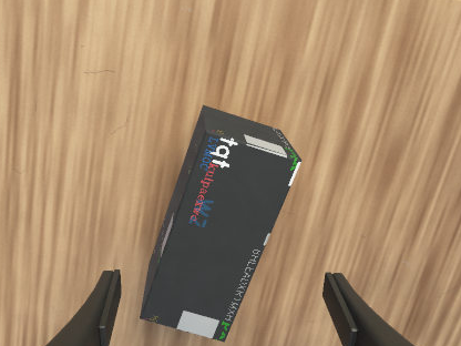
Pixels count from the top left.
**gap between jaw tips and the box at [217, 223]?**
approximately 2.5 cm

